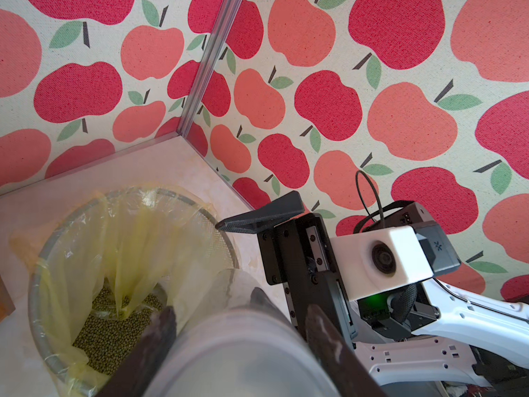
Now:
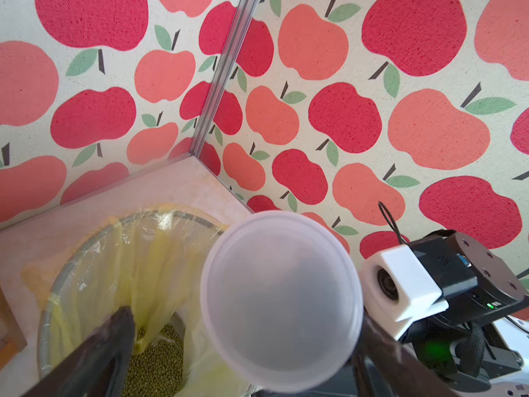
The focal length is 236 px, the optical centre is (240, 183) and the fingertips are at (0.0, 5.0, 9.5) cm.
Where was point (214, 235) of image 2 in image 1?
[195, 212]
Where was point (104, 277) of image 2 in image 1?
[90, 246]
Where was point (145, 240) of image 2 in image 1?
[130, 214]
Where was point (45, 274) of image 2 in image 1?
[33, 241]
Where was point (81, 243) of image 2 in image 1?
[67, 215]
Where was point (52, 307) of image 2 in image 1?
[41, 270]
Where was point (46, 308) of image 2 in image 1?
[35, 271]
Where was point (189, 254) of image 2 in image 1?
[171, 229]
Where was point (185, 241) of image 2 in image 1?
[168, 217]
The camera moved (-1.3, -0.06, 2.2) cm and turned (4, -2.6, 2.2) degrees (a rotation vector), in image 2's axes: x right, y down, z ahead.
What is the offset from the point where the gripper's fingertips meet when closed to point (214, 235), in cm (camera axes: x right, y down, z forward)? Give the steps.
Match in image 1: (195, 212)
Lens distortion: small
Corrected for the turn = (195, 212) rotated by (-4, 2.6, -2.2) degrees = (207, 230)
Shift in x = 207 - 214 = -7 px, too small to triangulate
Depth by eye ≈ 34.0 cm
Right of the camera ≈ -3.9 cm
Down from the camera ≈ 7.0 cm
Offset = (right, down, depth) - fingertips = (-3.9, 7.0, 34.0) - (0.0, 5.0, 9.5) = (-3.9, 2.0, 24.5) cm
Is that point where the fingertips would close? no
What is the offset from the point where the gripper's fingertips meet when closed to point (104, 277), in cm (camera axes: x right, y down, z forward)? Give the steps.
Match in image 1: (90, 246)
Lens distortion: small
Corrected for the turn = (90, 246) rotated by (-4, 2.6, -2.2) degrees = (104, 268)
Shift in y = 268 - 277 = -9 px, too small to triangulate
Depth by eye ≈ 27.7 cm
Right of the camera ≈ -16.1 cm
Down from the camera ≈ 10.3 cm
Offset = (right, down, depth) - fingertips = (-16.1, 10.3, 27.7) - (0.0, 5.0, 9.5) = (-16.1, 5.3, 18.2) cm
Is that point where the fingertips would close? no
